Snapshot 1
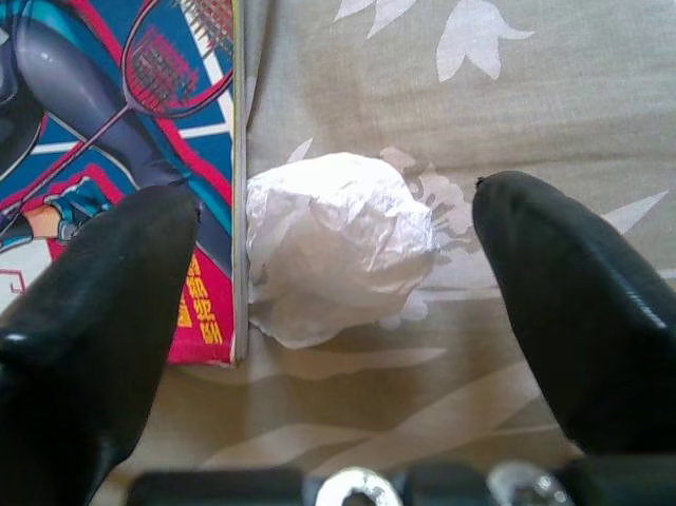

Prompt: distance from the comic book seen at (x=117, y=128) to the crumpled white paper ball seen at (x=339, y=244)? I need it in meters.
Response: 0.077m.

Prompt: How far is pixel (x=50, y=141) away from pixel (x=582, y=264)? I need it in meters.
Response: 0.143m.

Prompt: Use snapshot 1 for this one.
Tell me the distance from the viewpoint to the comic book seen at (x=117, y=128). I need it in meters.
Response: 0.125m.

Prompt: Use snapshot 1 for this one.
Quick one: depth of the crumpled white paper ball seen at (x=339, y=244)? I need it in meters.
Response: 0.109m.

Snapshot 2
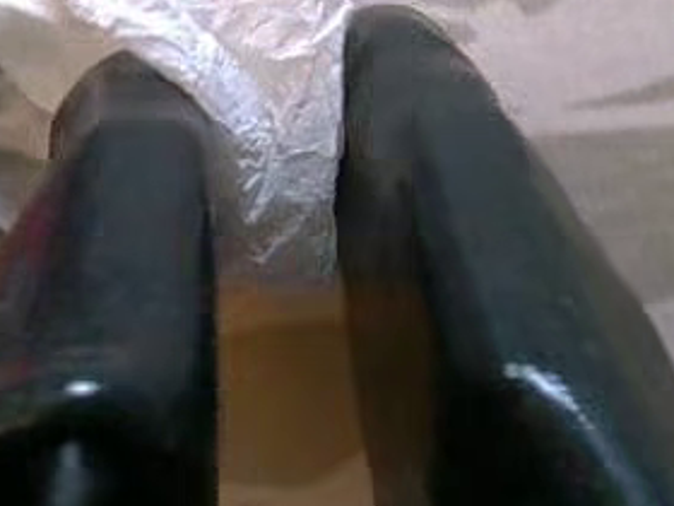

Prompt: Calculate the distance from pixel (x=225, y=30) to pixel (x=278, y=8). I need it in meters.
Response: 0.006m.

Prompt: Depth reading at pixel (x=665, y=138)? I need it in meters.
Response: 0.100m.

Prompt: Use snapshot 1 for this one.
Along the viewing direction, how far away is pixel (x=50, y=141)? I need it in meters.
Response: 0.126m.

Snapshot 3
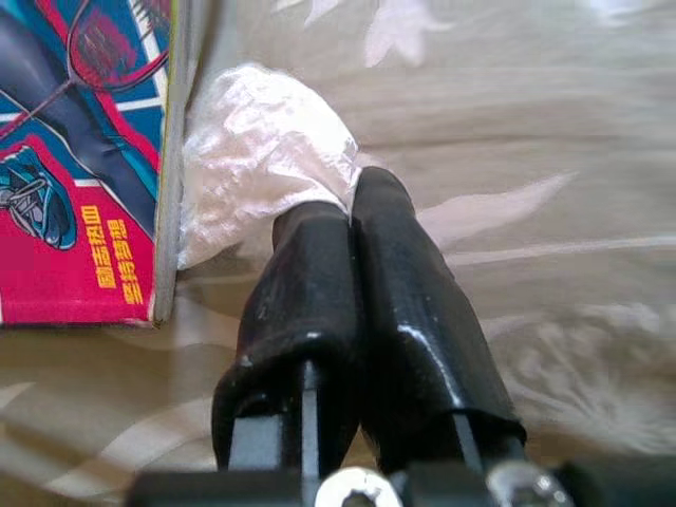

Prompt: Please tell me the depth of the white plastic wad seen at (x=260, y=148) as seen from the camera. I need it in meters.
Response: 0.100m.

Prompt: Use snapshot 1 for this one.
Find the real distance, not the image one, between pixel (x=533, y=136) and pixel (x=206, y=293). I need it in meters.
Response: 0.105m.

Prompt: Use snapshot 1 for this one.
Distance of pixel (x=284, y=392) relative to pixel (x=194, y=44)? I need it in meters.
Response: 0.110m.

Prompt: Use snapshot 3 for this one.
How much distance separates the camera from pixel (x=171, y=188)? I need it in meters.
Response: 0.114m.

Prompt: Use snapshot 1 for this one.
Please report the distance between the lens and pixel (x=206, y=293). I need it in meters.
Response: 0.124m.

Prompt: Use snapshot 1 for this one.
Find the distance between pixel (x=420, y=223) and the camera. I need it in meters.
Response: 0.113m.

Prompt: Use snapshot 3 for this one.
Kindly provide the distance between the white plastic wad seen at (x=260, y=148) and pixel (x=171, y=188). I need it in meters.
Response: 0.032m.

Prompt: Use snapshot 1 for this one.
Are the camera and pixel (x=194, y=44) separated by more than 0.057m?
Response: Yes.

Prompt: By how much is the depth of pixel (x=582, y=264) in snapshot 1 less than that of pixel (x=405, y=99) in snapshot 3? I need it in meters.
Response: 0.060m.

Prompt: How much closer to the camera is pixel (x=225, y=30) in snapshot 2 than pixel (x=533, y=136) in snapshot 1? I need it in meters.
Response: 0.032m.

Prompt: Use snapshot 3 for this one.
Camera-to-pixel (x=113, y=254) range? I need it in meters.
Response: 0.121m.

